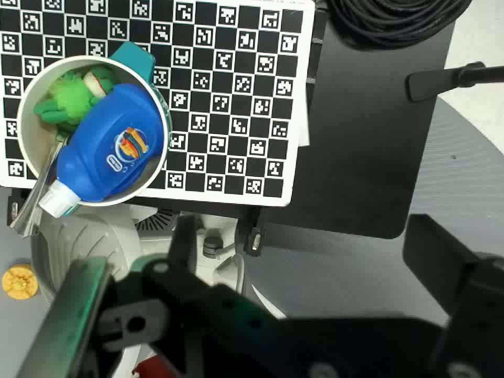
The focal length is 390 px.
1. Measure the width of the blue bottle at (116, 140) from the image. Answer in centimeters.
The blue bottle at (116, 140): about 7.1 centimeters.
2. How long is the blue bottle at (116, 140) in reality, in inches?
It's 5.2 inches long.
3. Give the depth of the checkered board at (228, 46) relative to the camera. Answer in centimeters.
I'd estimate 39.7 centimeters.
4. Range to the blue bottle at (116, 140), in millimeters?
Roughly 337 millimeters.
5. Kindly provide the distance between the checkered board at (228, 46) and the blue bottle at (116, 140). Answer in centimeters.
Roughly 15.5 centimeters in a straight line.
